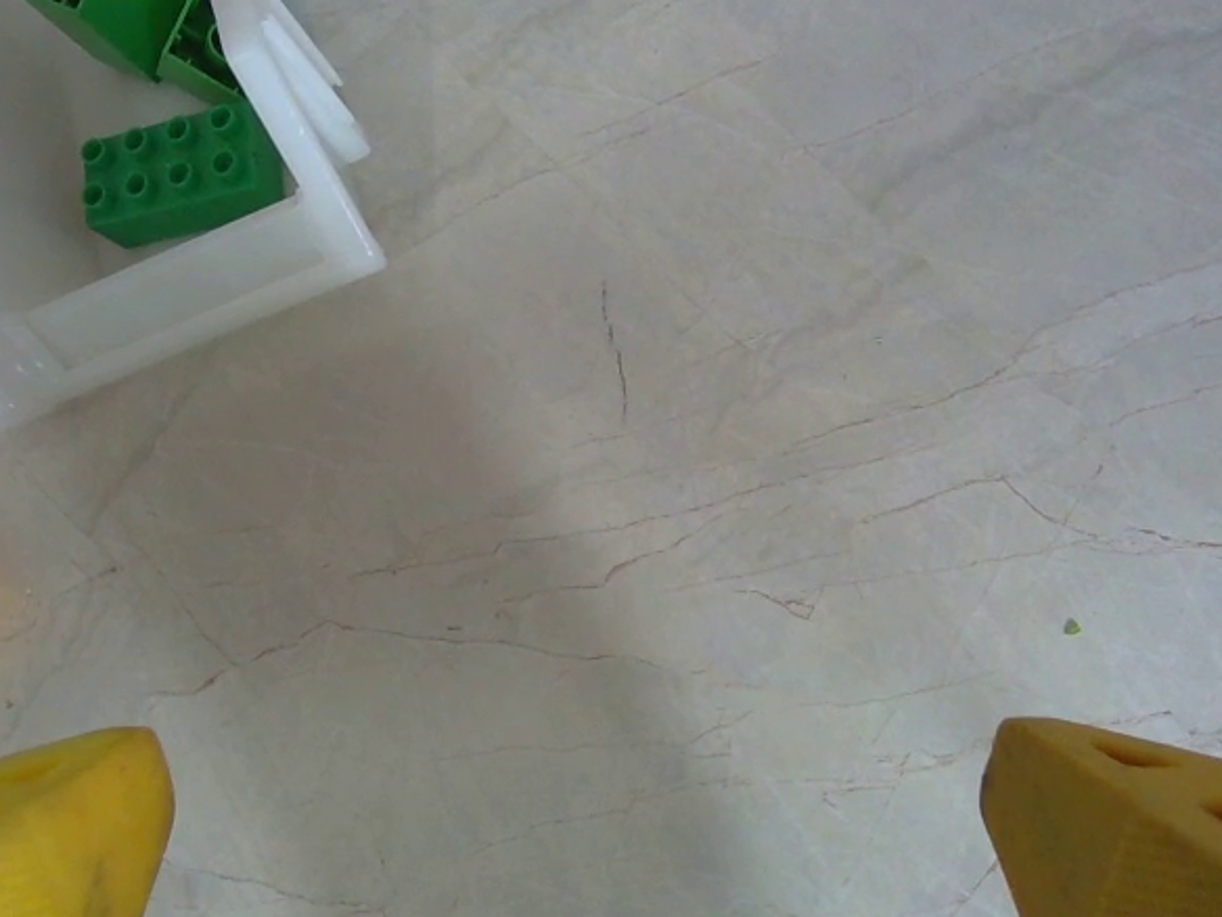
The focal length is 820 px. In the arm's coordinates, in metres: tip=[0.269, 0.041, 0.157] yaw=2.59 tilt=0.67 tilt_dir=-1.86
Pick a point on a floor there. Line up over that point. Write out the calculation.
Floor there: pixel (582, 591)
Spot straight below the gripper: (675, 677)
Gap right in the image ≈ -0.027 m
Gap up in the image ≈ 0.025 m
Image right, in the arm's axes = (cos(yaw), sin(yaw)) = (cos(2.59), sin(2.59)) = (-0.852, 0.524)
Image up, in the arm's axes = (-sin(yaw), cos(yaw)) = (-0.524, -0.852)
Move = gap right × image right + gap up × image up = -0.027 × (-0.852, 0.524) + 0.025 × (-0.524, -0.852) = (0.010, -0.035) m
Target = tip + move = (0.269, 0.041) + (0.010, -0.035) = (0.279, 0.006) m
Length of the move = √(0.010² + (-0.035)²) = 0.036 m
Lined up before the move (within 0.02 m)? 0.036 ≥ 0.02, so no
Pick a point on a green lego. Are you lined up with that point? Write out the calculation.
Green lego: pixel (187, 174)
Spot straight below the gripper: (675, 677)
Gap right in the image ≈ -0.149 m
Gap up in the image ≈ 0.158 m
Image right, in the arm's axes = (cos(yaw), sin(yaw)) = (cos(2.59), sin(2.59)) = (-0.852, 0.524)
Image up, in the arm's axes = (-sin(yaw), cos(yaw)) = (-0.524, -0.852)
Move = gap right × image right + gap up × image up = -0.149 × (-0.852, 0.524) + 0.158 × (-0.524, -0.852) = (0.044, -0.213) m
Target = tip + move = (0.269, 0.041) + (0.044, -0.213) = (0.313, -0.172) m
Length of the move = √(0.044² + (-0.213)²) = 0.217 m
Lined up (within 0.02 m)? 0.217 ≥ 0.02, so no
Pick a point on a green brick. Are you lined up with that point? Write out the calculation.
Green brick: pixel (191, 63)
Spot straight below the gripper: (675, 677)
Gap right in the image ≈ -0.150 m
Gap up in the image ≈ 0.196 m
Image right, in the arm's axes = (cos(yaw), sin(yaw)) = (cos(2.59), sin(2.59)) = (-0.852, 0.524)
Image up, in the arm's axes = (-sin(yaw), cos(yaw)) = (-0.524, -0.852)
Move = gap right × image right + gap up × image up = -0.150 × (-0.852, 0.524) + 0.196 × (-0.524, -0.852) = (0.025, -0.246) m
Target = tip + move = (0.269, 0.041) + (0.025, -0.246) = (0.294, -0.205) m
Length of the move = √(0.025² + (-0.246)²) = 0.247 m
Lined up (within 0.02 m)? 0.247 ≥ 0.02, so no
